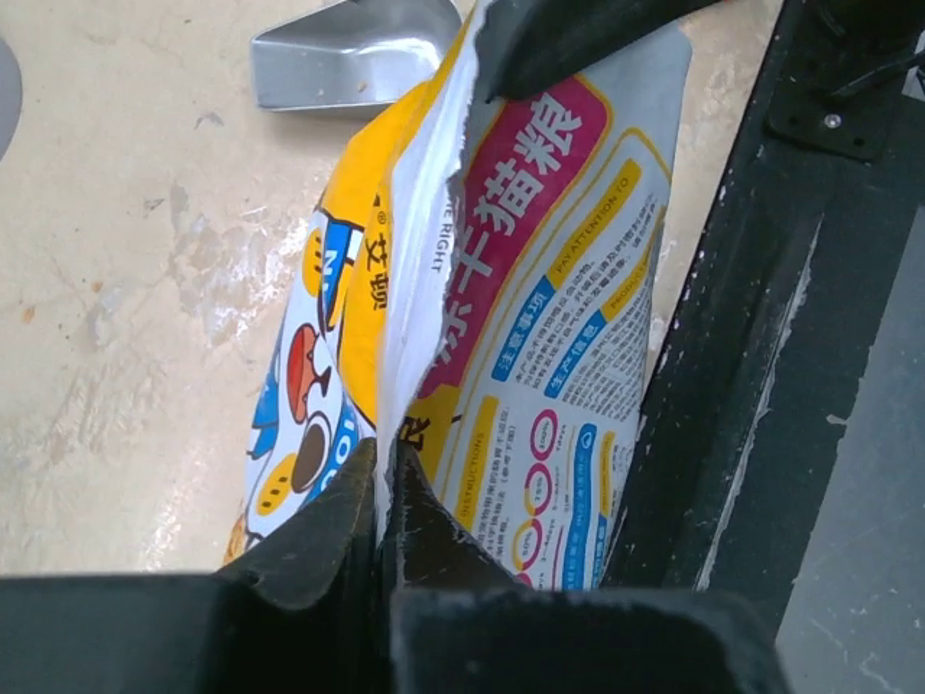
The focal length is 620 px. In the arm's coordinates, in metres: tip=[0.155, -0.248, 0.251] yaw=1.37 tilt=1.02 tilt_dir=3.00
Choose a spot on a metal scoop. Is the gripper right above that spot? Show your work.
Metal scoop: at (341, 58)
Where the gripper would land: (440, 461)
Offset right in the picture ≈ -0.067 m
Offset up in the picture ≈ 0.267 m
Picture right, in the arm's axes = (cos(yaw), sin(yaw)) = (cos(1.37), sin(1.37)) = (0.199, 0.980)
Picture up, in the arm's axes = (-sin(yaw), cos(yaw)) = (-0.980, 0.199)
Move = offset right * picture right + offset up * picture up = -0.067 * (0.199, 0.980) + 0.267 * (-0.980, 0.199) = (-0.275, -0.013) m
Goal = tip + move = (0.155, -0.248) + (-0.275, -0.013) = (-0.120, -0.261) m
Distance to move = sqrt((-0.275)^2 + (-0.013)^2) = 0.275 m
Lined up (within 0.02 m)? 0.275 >= 0.02, so no
